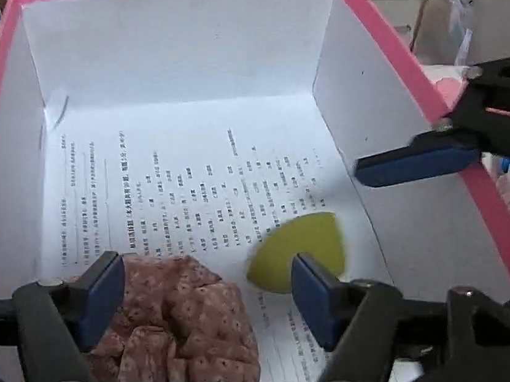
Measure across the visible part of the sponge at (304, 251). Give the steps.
Real size ≈ 5.3 cm
Edges: (248, 269), (342, 239)
Apparent size = sqrt((342 - 248)^2 + (269 - 239)^2) = 99 px
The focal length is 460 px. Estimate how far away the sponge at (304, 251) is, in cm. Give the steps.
Depth = focal length * real size / apparent size = 460 * 5.3 / 99 = 24.6 cm
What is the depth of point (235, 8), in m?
0.272
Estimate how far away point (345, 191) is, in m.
0.286
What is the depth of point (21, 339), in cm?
8.0
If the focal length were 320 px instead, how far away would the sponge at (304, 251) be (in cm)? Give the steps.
Depth = focal length * real size / apparent size = 320 * 5.3 / 99 = 17.1 cm
